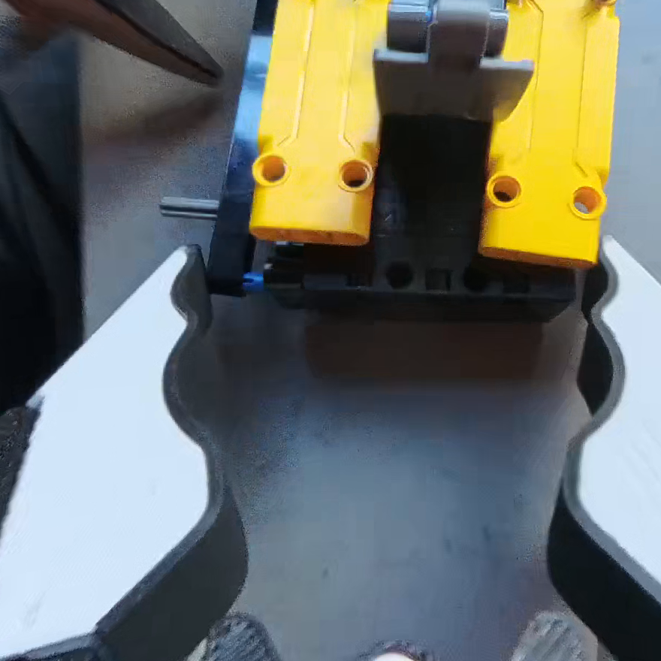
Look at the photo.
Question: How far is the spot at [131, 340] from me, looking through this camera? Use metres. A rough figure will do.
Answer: 0.10 m

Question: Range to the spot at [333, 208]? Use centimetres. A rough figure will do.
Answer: 12 cm

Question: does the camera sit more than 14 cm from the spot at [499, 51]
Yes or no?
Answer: No

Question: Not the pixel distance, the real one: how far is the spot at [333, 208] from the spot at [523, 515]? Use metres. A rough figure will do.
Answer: 0.08 m

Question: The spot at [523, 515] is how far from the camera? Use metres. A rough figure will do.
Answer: 0.14 m

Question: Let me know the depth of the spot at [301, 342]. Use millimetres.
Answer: 160 mm

